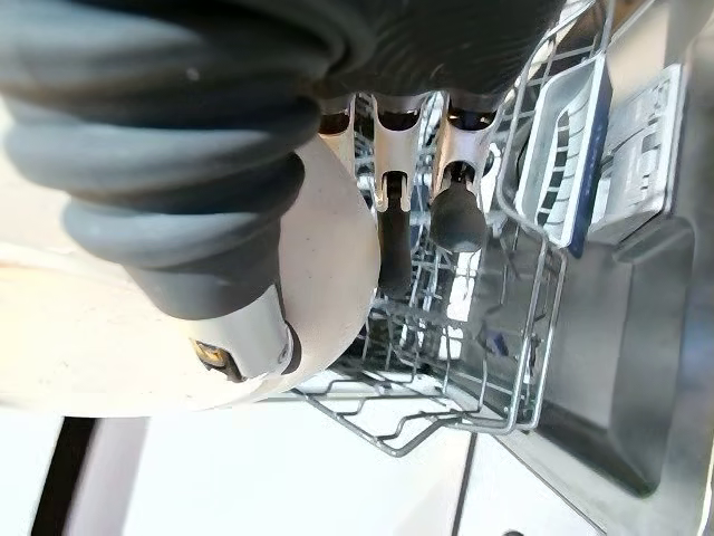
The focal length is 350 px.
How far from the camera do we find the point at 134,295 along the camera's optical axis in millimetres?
82

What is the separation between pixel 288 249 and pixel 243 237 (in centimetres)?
3.3

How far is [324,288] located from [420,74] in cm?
6.3

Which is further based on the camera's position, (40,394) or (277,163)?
(40,394)

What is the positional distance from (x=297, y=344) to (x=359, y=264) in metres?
0.034

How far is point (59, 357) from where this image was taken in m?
0.096

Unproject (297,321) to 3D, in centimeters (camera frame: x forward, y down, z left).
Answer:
(11.4, 1.2, 1.3)

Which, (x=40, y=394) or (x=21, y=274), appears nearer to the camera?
(x=21, y=274)

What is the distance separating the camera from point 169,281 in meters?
0.063

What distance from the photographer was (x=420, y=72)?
0.069 metres

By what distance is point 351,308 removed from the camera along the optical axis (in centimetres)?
12.6

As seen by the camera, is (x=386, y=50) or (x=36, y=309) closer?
(x=386, y=50)

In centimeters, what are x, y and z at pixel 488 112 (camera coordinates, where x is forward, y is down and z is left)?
(10.4, -5.0, -4.4)

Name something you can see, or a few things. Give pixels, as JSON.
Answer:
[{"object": "plate", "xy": [133, 347]}, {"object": "rack", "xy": [480, 367]}]

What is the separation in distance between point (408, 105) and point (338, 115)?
0.023 m

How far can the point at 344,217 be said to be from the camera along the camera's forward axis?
105mm

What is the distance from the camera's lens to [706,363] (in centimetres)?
16.2

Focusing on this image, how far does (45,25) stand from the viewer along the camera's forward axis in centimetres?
4.1
